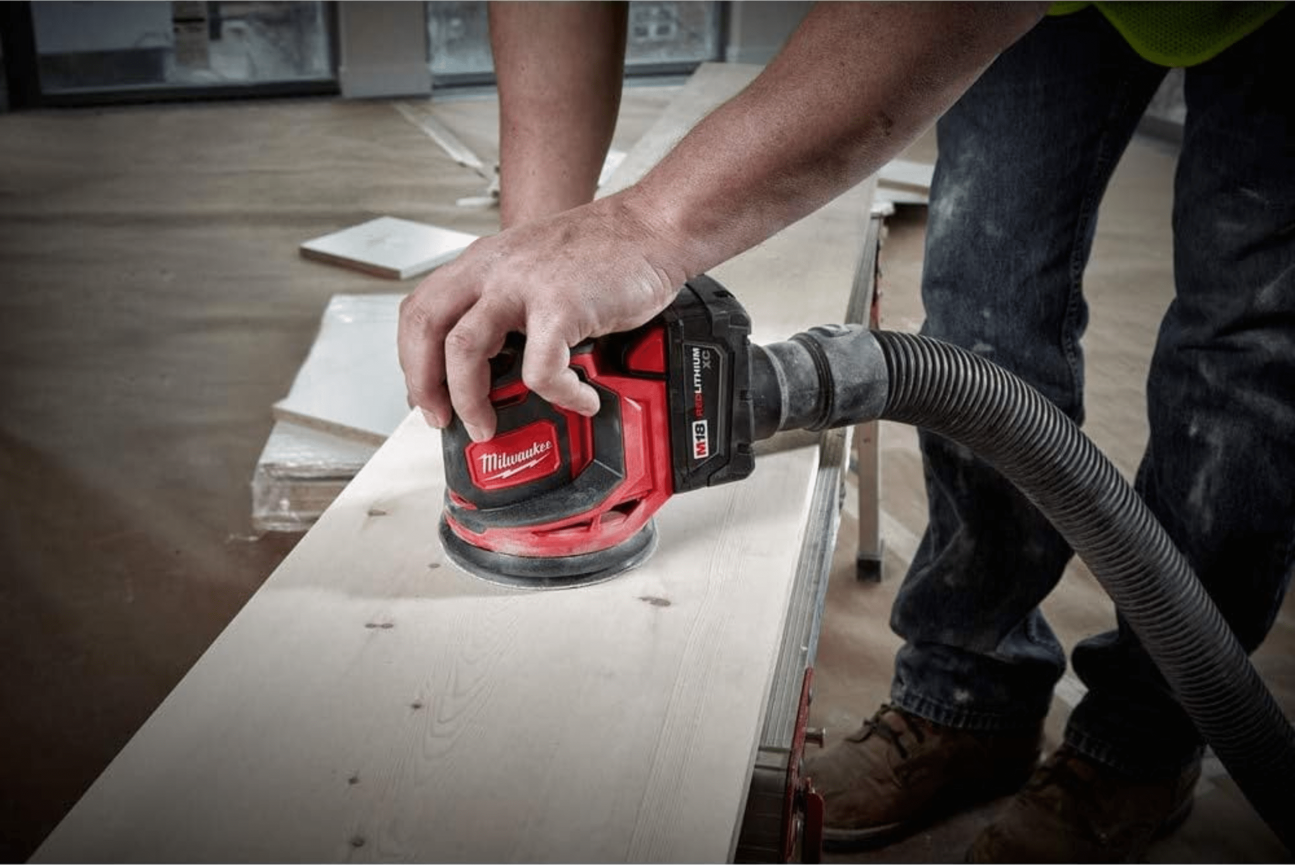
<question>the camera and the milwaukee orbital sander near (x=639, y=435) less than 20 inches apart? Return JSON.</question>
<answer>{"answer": false}</answer>
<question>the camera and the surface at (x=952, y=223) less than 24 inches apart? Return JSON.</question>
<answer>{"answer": false}</answer>
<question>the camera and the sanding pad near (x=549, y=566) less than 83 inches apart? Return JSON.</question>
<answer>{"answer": true}</answer>
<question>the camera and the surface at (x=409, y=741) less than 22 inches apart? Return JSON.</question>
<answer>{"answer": false}</answer>
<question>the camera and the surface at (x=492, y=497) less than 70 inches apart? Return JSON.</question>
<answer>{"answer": true}</answer>
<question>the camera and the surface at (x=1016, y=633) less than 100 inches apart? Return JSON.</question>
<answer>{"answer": true}</answer>
